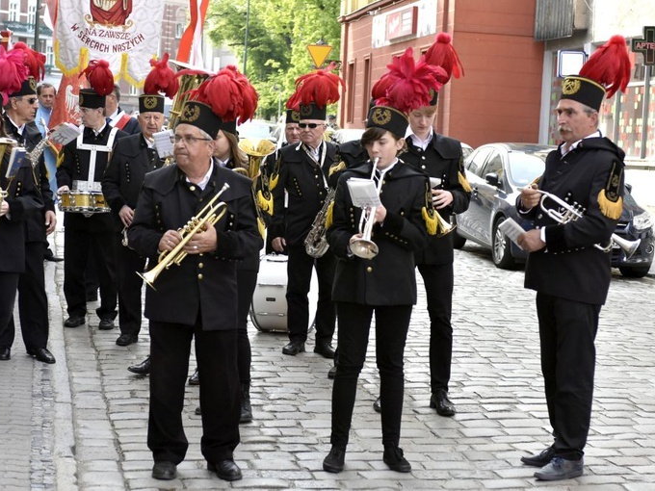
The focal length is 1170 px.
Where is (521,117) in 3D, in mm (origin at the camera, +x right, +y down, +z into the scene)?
(5855, -3850, 35464)

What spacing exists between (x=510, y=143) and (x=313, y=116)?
950 centimetres

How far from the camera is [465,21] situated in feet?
116

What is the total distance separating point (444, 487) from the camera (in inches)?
246

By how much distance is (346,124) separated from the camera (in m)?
49.4

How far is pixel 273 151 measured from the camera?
858 centimetres

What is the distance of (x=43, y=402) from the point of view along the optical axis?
309 inches

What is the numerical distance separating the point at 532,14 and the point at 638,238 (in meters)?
20.7

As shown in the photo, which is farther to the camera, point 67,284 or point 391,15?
point 391,15

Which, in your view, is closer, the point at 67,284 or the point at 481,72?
the point at 67,284

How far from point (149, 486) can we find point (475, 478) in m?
1.77

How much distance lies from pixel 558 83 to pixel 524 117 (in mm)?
1882

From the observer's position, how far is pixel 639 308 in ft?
44.5

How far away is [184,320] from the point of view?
606cm

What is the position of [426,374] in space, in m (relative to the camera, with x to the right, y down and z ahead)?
(0.78, 1.03, 9.32)

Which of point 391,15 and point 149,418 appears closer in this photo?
point 149,418

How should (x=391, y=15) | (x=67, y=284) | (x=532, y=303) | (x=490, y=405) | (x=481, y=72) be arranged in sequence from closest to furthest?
(x=490, y=405), (x=67, y=284), (x=532, y=303), (x=481, y=72), (x=391, y=15)

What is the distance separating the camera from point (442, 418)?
25.7 feet

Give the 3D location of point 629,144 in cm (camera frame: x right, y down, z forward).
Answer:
(733, -244, 2853)

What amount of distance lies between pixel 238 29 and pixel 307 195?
66717 millimetres

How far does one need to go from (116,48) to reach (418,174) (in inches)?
267

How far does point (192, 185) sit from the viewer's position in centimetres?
616

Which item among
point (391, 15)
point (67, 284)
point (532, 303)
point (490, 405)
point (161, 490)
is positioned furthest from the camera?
point (391, 15)
